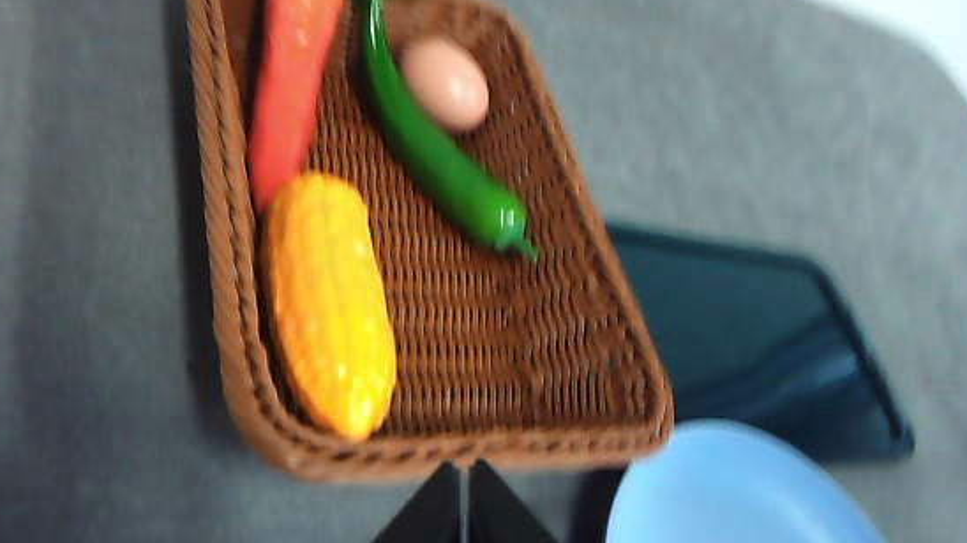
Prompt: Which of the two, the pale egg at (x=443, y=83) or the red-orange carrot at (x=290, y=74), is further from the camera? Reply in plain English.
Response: I'd go with the pale egg.

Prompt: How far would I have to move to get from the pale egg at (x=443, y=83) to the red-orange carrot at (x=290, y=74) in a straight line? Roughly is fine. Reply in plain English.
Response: Straight line: 10 cm.

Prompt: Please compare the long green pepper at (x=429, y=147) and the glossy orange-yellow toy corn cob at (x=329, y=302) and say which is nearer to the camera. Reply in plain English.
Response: The glossy orange-yellow toy corn cob is nearer.

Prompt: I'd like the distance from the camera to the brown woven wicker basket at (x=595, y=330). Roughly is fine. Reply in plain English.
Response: About 39 cm from the camera.

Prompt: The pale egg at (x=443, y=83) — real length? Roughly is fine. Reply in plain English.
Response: 6 cm end to end.

